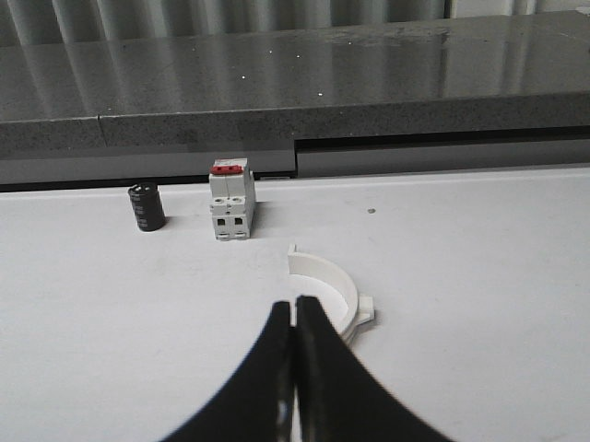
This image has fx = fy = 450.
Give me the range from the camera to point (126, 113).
approximately 54.4 centimetres
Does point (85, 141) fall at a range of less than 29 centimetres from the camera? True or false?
false
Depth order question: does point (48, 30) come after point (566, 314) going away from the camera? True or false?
true
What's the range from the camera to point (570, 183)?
approximately 52.1 centimetres
